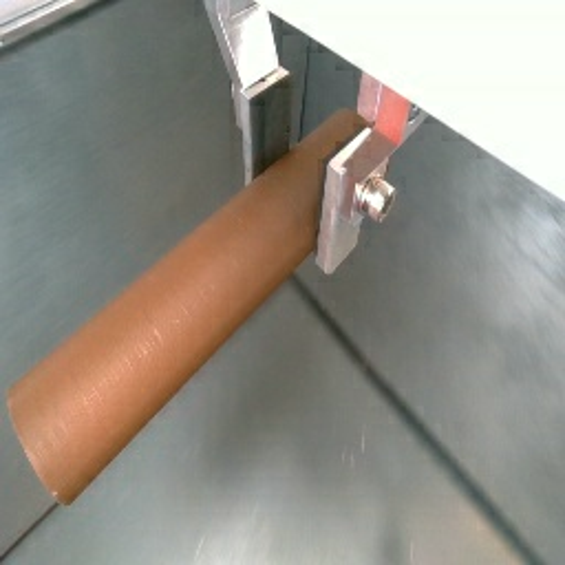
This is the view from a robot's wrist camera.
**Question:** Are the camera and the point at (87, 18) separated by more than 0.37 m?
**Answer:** no

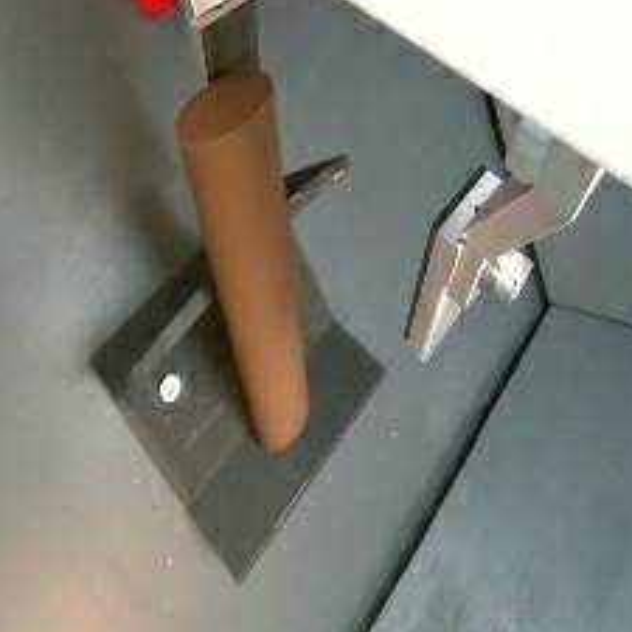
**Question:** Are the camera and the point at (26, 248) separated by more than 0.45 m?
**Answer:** no

